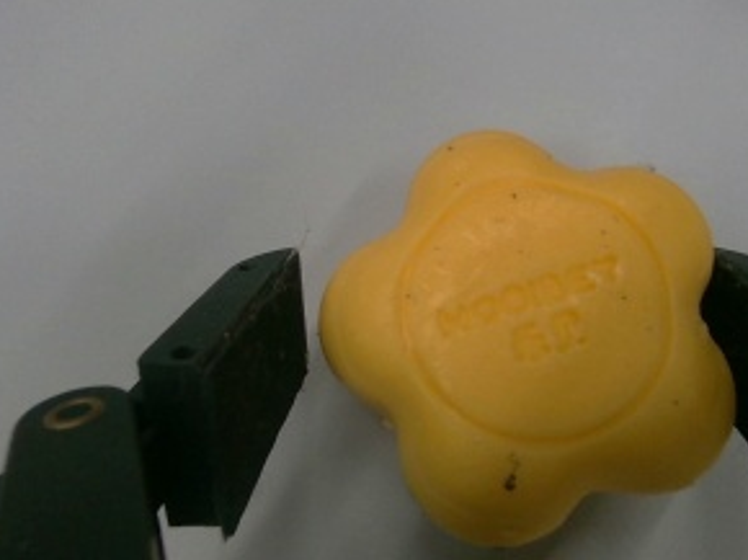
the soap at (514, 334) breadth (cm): 6
